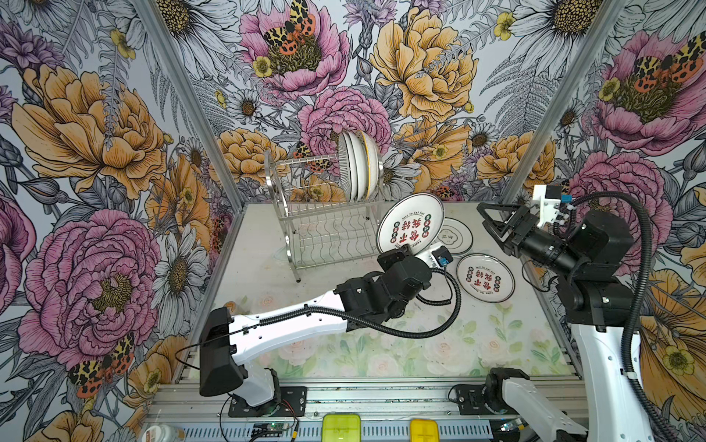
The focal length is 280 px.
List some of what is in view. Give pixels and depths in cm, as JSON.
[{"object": "chrome wire dish rack", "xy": [302, 165], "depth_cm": 112.6}, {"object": "black striped rim plate", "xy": [346, 154], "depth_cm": 72.3}, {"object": "floral patterned white plate", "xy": [480, 274], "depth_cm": 100.8}]
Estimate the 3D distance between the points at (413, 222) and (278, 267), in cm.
56.9
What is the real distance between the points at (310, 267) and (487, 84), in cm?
82.8
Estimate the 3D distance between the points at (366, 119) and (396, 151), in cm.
17.5
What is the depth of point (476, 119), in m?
0.985
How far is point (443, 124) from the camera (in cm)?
100.0
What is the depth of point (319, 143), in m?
1.051
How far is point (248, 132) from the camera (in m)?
1.015
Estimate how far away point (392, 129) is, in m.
1.012
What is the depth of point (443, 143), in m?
1.055
